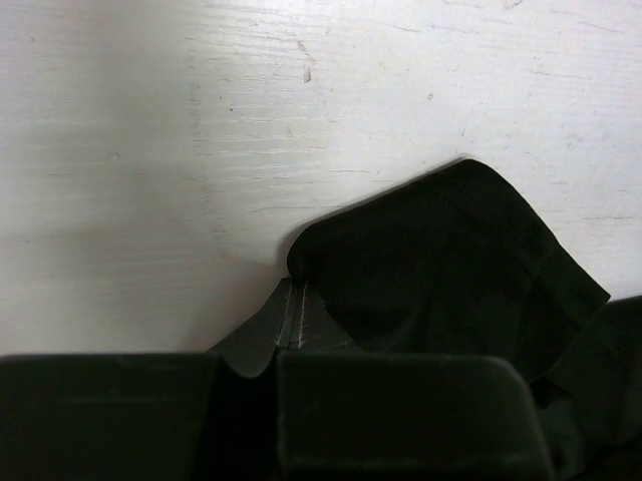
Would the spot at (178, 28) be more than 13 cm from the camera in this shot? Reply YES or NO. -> NO.
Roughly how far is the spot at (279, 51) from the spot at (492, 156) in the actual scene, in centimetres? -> 9.1
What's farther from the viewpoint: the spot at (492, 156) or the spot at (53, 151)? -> spot at (492, 156)
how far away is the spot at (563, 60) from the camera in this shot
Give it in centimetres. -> 13.6
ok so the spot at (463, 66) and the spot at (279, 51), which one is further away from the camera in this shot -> spot at (463, 66)
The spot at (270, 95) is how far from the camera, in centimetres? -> 11.0
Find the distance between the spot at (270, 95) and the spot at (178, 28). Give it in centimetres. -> 2.8
